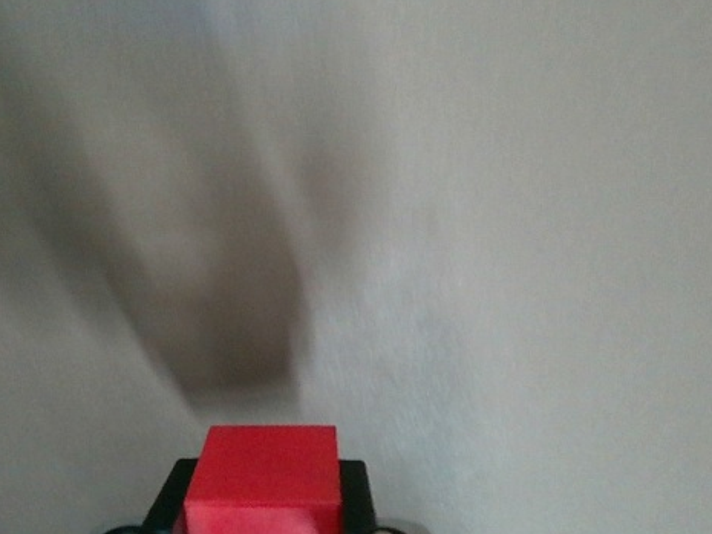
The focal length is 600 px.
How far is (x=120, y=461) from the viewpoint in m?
0.17

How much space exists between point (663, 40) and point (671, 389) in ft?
0.34

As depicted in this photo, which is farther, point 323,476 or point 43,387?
point 43,387

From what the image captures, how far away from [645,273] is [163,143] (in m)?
0.14

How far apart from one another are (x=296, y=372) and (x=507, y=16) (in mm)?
111

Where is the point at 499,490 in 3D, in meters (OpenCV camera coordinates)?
(0.047, 0.074, 0.196)

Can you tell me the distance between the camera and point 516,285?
6.91 inches

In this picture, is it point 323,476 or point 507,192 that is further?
point 507,192

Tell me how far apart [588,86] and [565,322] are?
66 mm

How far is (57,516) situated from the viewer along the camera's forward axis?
0.587ft

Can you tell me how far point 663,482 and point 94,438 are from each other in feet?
0.61

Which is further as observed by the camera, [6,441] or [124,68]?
[6,441]

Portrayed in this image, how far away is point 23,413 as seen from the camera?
0.541ft

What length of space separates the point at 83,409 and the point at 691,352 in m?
0.18

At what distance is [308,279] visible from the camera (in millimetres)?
167

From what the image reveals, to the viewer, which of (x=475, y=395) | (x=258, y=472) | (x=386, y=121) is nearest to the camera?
(x=258, y=472)

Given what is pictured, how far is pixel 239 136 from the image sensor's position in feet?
0.50

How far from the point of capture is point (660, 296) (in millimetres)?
182

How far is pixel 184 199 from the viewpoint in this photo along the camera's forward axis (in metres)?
0.15

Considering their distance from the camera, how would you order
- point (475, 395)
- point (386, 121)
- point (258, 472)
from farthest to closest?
point (475, 395) → point (386, 121) → point (258, 472)

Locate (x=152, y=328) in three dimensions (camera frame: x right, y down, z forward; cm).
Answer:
(-5.8, 1.8, 16.5)

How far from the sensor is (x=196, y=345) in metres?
0.17

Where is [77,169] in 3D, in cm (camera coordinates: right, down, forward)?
(-7.2, -2.5, 14.9)
